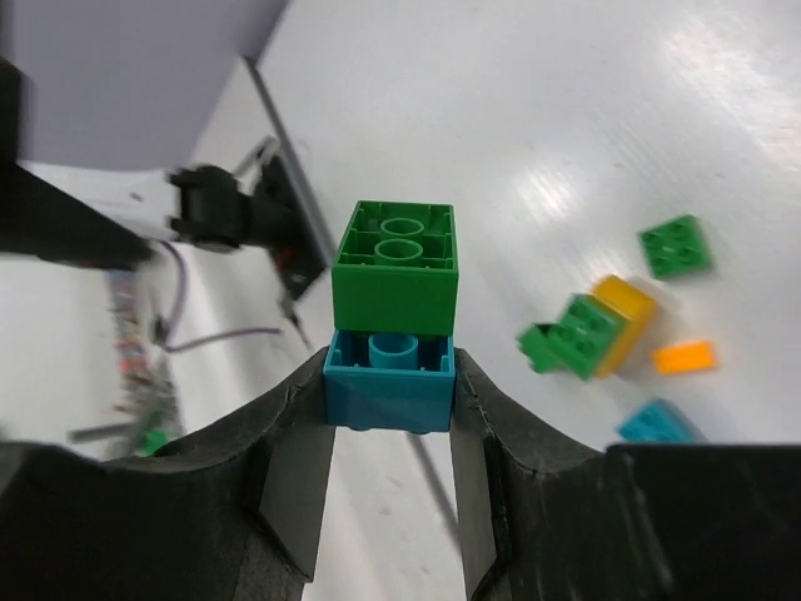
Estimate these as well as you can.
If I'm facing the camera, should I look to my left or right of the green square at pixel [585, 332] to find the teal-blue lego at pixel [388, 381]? Right.
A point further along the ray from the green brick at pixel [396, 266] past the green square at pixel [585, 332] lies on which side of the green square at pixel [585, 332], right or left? Right.
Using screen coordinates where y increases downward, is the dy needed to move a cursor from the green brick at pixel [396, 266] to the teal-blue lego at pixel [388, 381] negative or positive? Positive.
